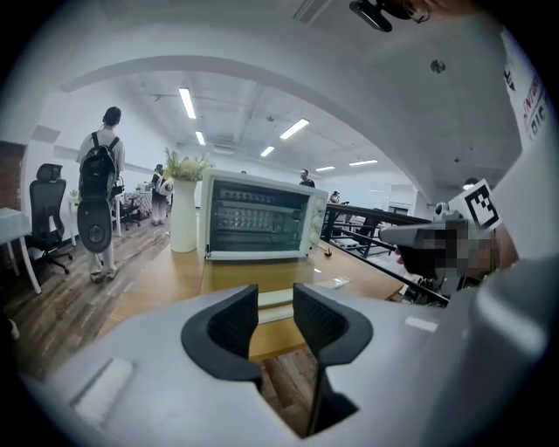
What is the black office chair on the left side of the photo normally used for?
Sitting at a desk

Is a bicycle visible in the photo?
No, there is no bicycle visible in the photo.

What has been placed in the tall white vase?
A leafy green plant is in the tall white vase.

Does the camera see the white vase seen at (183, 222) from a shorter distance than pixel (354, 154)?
yep

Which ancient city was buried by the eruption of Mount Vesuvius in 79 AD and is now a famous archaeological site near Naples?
Pompeii

